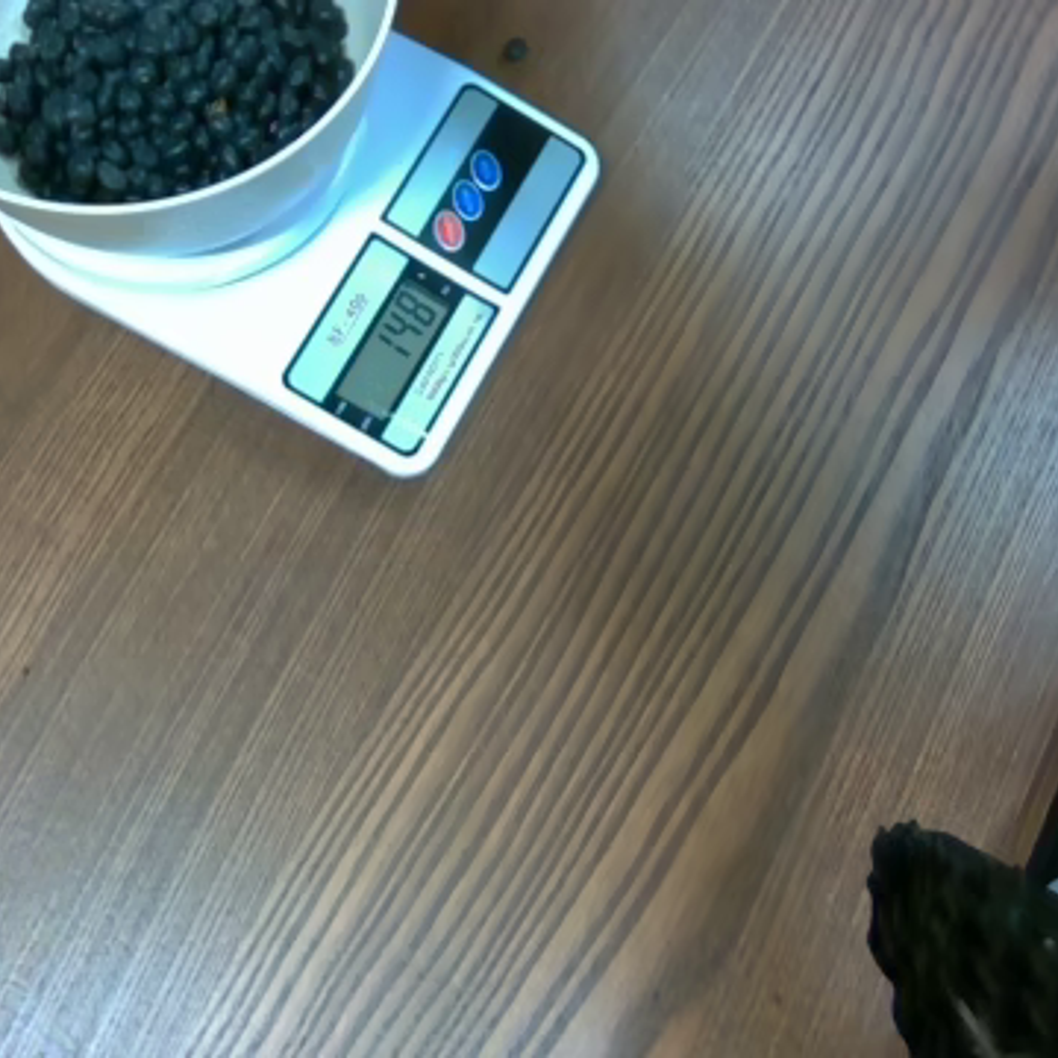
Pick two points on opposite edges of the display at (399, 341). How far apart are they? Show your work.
Real span ≈ 5.0 cm
Edge pixels: (362, 406), (428, 292)
Apparent span = √((428 − 362)² + (406 − 292)²) = 132 px
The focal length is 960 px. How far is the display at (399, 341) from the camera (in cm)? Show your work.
Distance from the camera = focal length × real span / apparent span = 960 × 5.0 / 132 = 36.4 cm
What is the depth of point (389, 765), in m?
0.34
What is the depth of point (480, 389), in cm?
36.7
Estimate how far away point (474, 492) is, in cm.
36.0
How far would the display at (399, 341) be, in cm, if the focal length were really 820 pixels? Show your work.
Distance from the camera = focal length × real span / apparent span = 820 × 5.0 / 132 = 31.1 cm
